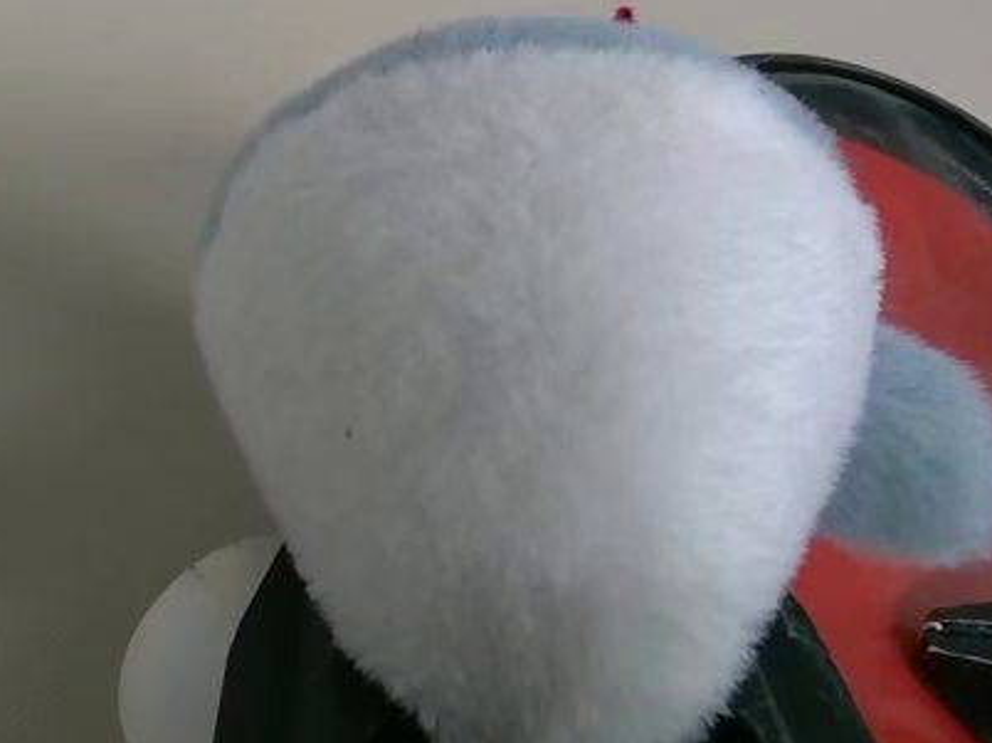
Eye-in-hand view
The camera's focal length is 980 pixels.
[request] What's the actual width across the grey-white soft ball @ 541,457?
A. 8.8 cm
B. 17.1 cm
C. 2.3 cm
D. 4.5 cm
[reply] D
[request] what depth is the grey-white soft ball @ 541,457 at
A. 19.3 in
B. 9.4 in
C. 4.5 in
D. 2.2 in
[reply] D
